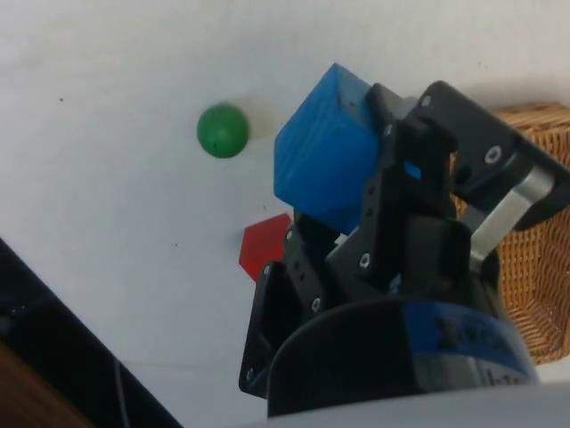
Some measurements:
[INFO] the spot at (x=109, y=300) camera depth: 65.1 centimetres
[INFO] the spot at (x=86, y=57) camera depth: 44.0 centimetres
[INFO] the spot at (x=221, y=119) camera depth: 43.2 centimetres
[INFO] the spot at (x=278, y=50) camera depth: 42.1 centimetres
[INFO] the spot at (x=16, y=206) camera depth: 55.9 centimetres
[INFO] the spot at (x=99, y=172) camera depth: 51.9 centimetres
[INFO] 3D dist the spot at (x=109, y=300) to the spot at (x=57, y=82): 28.6 centimetres
